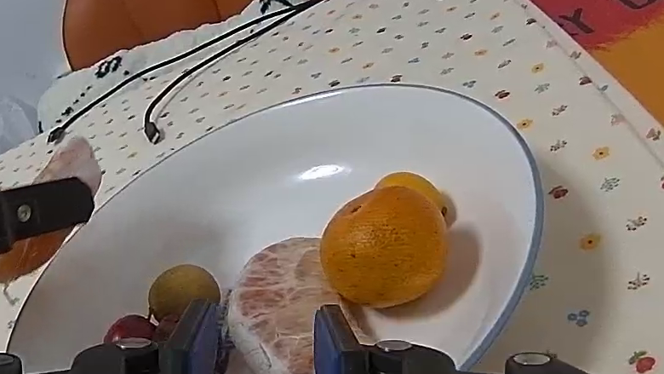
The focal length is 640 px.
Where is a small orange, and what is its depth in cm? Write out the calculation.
Pixel: (383, 249)
Edge pixels: (326, 276), (444, 221)
Size in the image = √((444 − 326)² + (276 − 221)²) = 130 px
True size ≈ 4.1 cm
Depth = focal length × true size ÷ size in the image = 640 × 4.1 ÷ 130 = 20.2 cm
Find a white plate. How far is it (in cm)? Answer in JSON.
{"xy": [270, 175], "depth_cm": 29.4}
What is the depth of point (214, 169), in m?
0.303
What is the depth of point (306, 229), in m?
0.268
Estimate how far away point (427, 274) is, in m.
0.192
